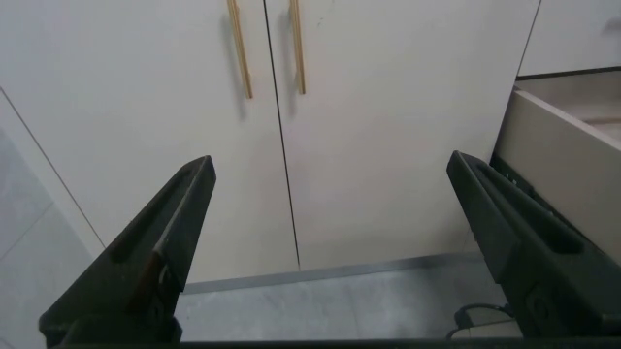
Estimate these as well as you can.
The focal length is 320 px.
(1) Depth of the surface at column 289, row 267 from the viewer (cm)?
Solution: 78.6 centimetres
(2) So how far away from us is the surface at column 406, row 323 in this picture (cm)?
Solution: 78.8 centimetres
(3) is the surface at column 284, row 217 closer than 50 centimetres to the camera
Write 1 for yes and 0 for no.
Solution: 0
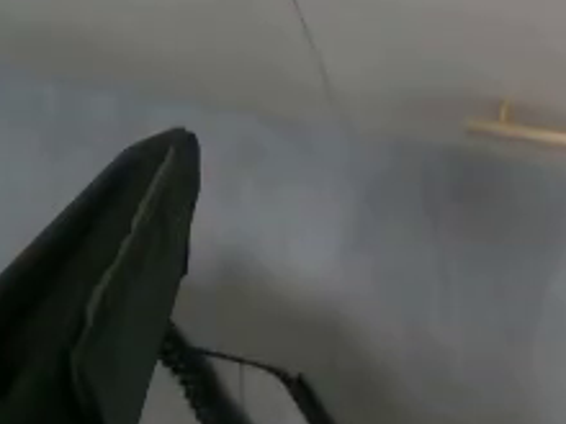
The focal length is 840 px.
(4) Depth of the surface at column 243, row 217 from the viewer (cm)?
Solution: 93.1 centimetres
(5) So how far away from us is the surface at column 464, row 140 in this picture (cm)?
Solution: 77.8 centimetres
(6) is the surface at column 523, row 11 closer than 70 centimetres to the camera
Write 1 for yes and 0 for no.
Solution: 1
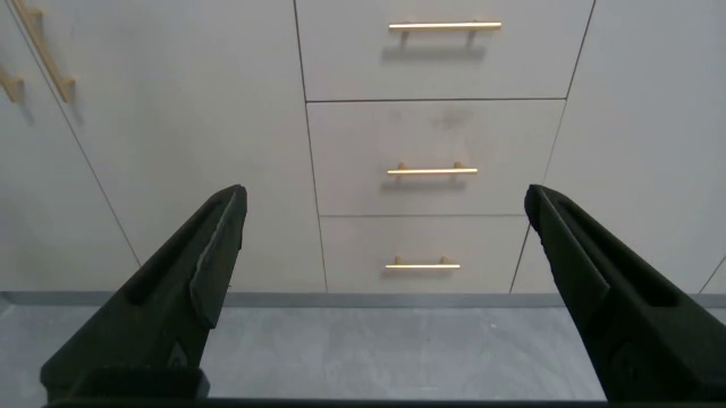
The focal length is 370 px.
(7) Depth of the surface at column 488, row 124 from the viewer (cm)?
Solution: 64.8 centimetres
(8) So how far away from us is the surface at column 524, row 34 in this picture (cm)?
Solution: 56.2 centimetres
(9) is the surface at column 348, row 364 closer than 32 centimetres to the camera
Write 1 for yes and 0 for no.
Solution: 0
